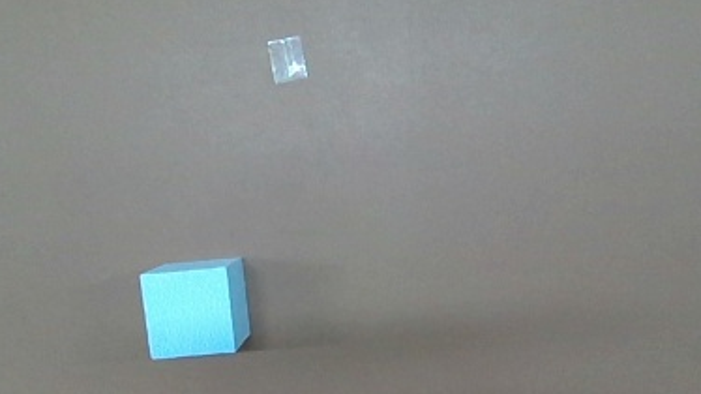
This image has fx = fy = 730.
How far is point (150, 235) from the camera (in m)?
0.540
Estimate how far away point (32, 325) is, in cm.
55.7
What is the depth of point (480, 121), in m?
0.517
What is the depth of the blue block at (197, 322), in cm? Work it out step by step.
Real span ≈ 6.3 cm
Opposite edges: (191, 263), (201, 355)
Span in pixels = √((201 - 191)² + (355 - 263)²) = 93 px
Distance from the camera = focal length × real span / span in pixels = 730 × 6.3 / 93 = 49.5 cm
